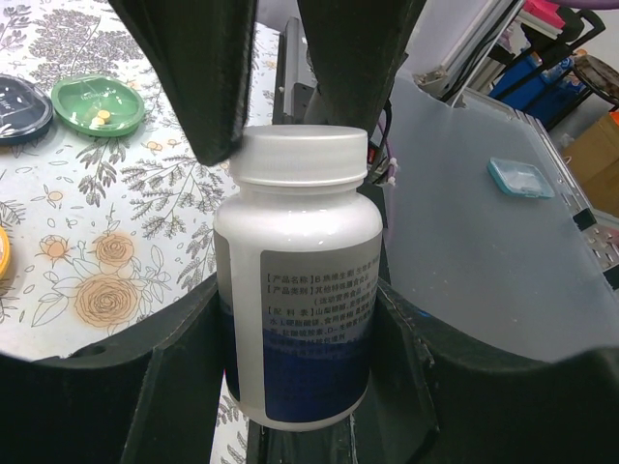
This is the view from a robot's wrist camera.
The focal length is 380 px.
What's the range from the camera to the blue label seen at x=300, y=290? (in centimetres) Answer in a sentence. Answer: Looking through the camera, the blue label seen at x=300, y=290 is about 9.6 centimeters away.
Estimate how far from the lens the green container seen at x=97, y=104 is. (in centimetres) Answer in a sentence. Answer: The depth of the green container seen at x=97, y=104 is 34.2 centimeters.
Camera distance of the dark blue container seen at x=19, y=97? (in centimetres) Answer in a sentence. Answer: The dark blue container seen at x=19, y=97 appears at a camera distance of 30.8 centimeters.
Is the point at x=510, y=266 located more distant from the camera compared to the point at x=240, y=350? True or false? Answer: True.
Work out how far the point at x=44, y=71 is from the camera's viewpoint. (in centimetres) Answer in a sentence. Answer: The z-distance from the camera to the point at x=44, y=71 is 35.9 centimeters.
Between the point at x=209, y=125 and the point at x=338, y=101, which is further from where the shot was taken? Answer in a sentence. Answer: Between the point at x=338, y=101 and the point at x=209, y=125, the object deeper in the scene is the point at x=338, y=101.
